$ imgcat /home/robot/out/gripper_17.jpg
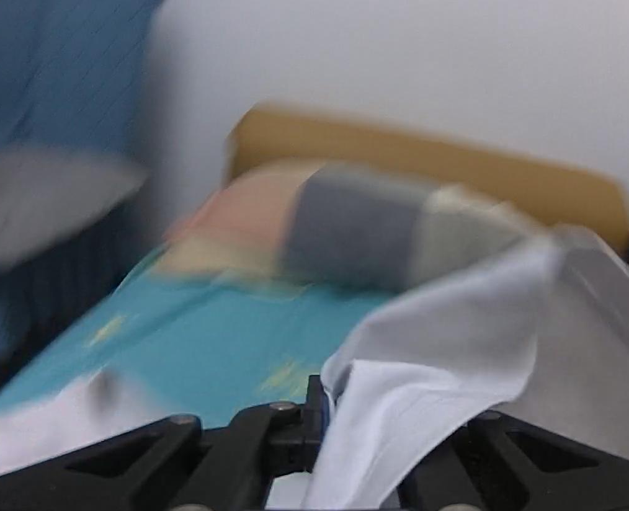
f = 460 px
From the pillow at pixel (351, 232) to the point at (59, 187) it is 0.530 metres.
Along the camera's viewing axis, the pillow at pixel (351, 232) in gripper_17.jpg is 0.561 metres out.
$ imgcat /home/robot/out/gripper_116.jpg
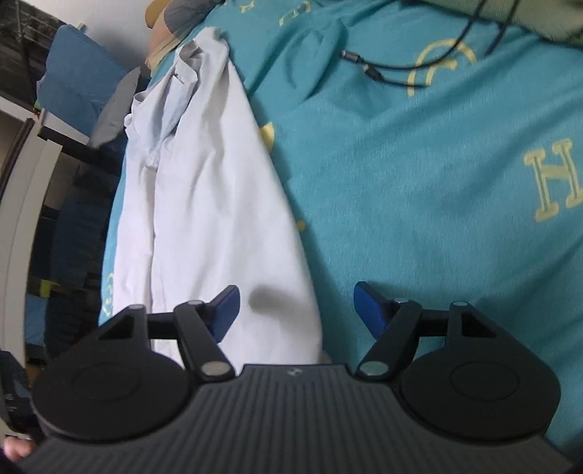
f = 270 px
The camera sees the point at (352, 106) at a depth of 0.212 metres.
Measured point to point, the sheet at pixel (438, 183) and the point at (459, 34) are 0.161 metres apart.
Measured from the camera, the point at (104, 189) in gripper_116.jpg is 1.361 metres away.
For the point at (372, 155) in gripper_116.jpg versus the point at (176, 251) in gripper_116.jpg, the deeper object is the point at (176, 251) in gripper_116.jpg.
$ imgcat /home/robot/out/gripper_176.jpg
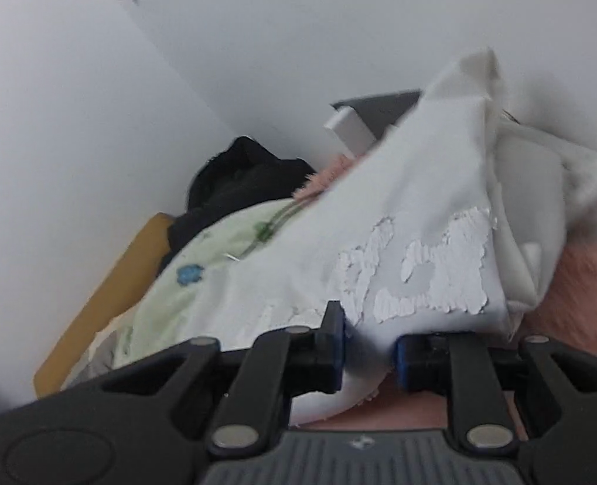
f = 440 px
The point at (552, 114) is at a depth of 0.261 metres.
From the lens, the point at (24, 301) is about 1.341 metres away.
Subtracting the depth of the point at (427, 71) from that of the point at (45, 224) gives 0.971 metres.
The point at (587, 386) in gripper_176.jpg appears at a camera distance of 0.069 metres.
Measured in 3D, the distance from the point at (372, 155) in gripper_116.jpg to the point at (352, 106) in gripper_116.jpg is 0.060 metres.
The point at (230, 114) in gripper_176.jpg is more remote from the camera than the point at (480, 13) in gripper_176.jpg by 0.954 metres.
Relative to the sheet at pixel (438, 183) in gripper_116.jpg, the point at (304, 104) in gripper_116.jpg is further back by 0.086 metres.
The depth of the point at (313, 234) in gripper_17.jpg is 0.558 metres.
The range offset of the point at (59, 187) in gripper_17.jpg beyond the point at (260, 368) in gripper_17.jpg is 0.320 metres.
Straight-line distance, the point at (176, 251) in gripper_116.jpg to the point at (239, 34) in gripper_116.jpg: 0.403 metres.
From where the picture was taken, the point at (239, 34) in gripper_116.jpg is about 0.395 metres away.
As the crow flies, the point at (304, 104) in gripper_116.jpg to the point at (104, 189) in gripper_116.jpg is 1.646 metres.
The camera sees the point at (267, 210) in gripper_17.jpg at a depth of 0.576 metres.
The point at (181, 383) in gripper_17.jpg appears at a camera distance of 0.368 metres.
